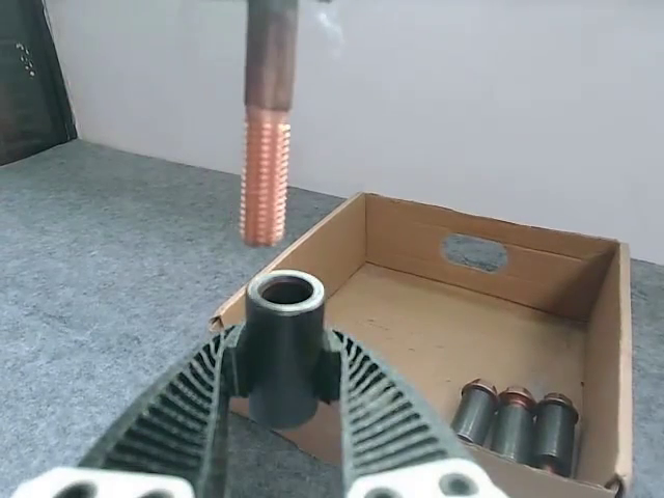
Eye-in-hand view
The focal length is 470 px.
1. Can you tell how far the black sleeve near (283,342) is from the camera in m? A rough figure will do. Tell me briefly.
0.10 m.
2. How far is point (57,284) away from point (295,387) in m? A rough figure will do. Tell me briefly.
Estimated: 0.36 m.
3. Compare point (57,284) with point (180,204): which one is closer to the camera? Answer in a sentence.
Point (57,284) is in front.
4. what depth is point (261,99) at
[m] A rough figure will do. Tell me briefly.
0.08 m or so.
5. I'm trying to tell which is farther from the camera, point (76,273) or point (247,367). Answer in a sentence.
My answer is point (76,273).
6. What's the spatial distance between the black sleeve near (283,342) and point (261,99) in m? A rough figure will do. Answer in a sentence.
I'd say 0.05 m.
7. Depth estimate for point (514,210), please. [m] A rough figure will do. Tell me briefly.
About 0.45 m from the camera.
